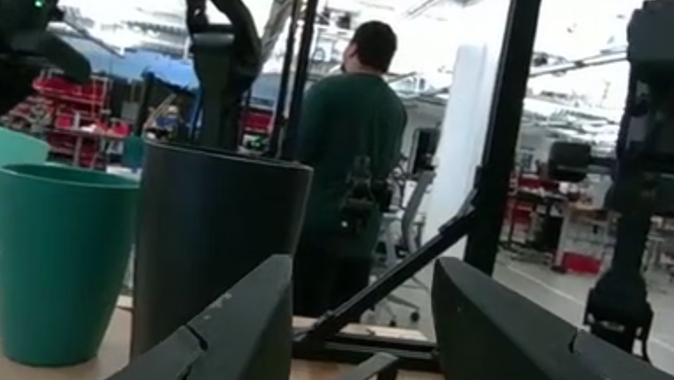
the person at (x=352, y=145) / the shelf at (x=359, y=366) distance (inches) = 68.2
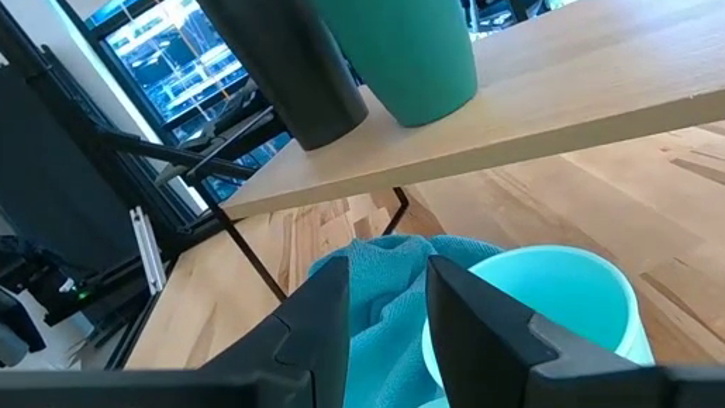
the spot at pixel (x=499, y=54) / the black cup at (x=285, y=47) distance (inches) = 5.9
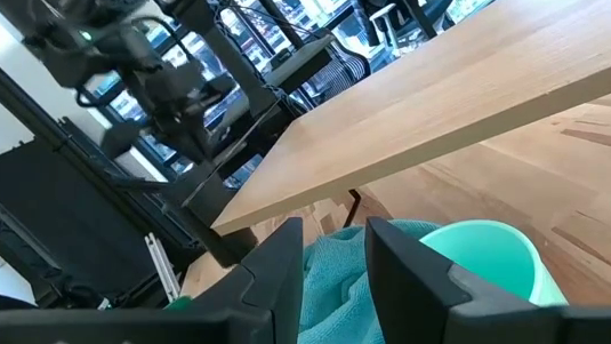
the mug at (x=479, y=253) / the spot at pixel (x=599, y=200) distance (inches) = 5.6
